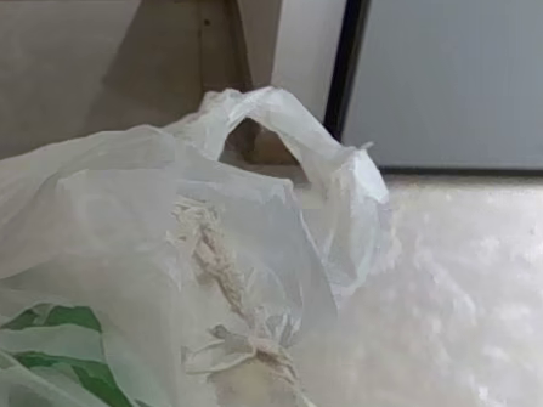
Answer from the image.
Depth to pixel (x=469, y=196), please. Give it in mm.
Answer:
1384
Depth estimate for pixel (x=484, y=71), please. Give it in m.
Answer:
1.299
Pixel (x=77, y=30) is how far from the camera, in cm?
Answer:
173.7
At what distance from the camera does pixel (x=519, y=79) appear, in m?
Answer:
1.317
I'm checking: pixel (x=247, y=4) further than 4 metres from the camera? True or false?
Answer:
False
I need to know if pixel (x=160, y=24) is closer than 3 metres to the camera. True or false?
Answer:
True
